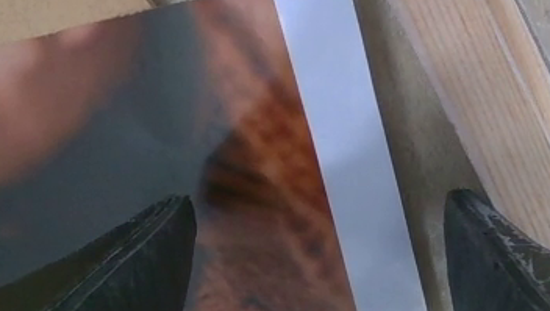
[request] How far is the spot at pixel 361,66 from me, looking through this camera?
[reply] 139 mm
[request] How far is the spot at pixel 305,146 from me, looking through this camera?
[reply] 149 mm
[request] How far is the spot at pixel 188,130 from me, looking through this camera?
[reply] 157 mm
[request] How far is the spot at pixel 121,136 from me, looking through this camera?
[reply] 163 mm
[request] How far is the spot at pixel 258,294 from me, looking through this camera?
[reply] 167 mm
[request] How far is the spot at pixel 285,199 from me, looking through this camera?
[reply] 155 mm
